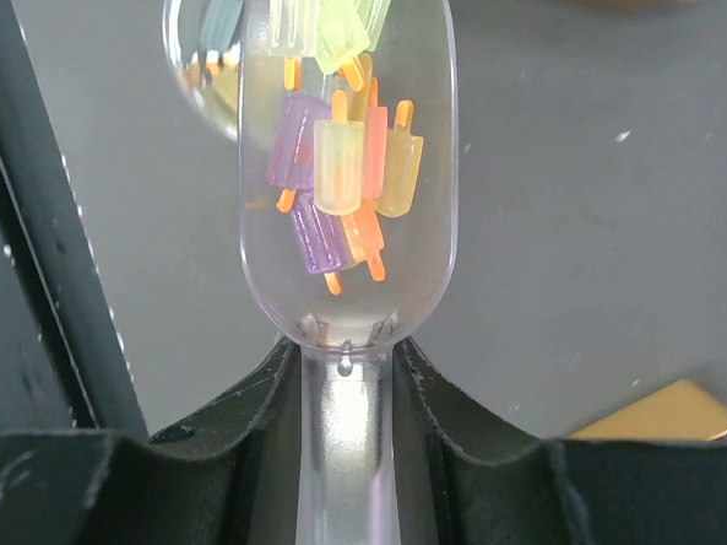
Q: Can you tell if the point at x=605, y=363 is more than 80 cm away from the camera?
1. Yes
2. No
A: 2
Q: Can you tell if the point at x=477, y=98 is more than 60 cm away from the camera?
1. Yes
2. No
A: 2
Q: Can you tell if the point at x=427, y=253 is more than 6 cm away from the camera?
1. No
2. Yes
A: 2
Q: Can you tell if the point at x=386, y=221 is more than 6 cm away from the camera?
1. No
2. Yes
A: 2
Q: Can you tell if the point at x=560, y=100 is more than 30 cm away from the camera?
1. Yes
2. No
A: 2
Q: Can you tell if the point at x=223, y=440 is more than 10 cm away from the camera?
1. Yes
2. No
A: 2
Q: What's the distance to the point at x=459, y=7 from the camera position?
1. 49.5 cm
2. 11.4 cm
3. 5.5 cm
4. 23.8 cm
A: 4
